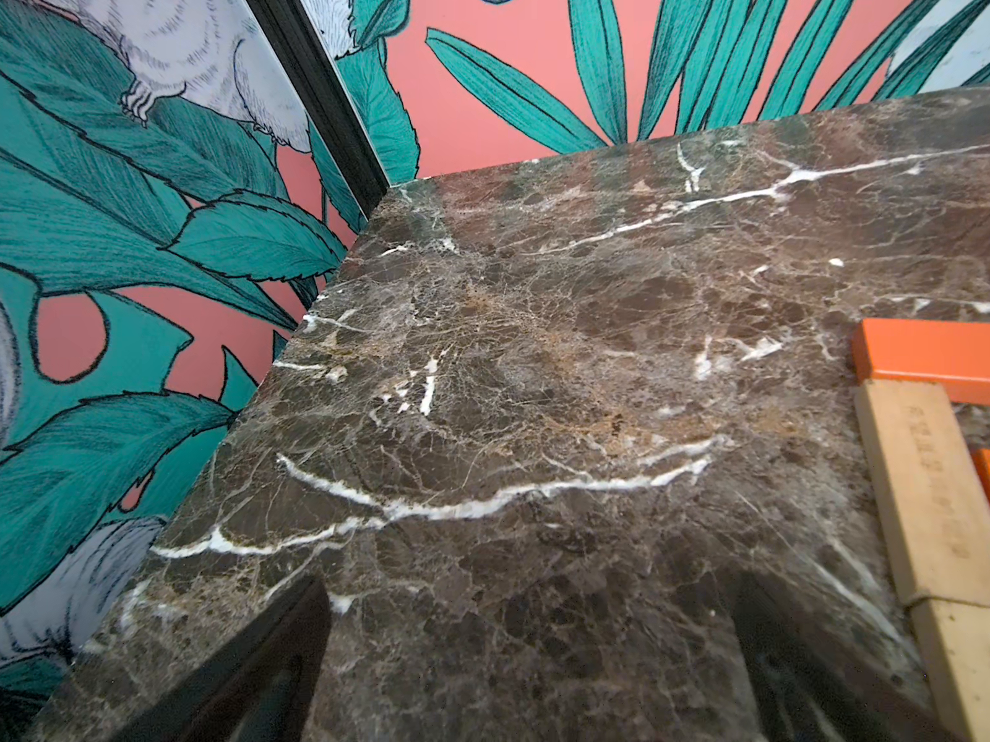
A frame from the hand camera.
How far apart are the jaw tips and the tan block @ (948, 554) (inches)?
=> Approximately 5.1 in.
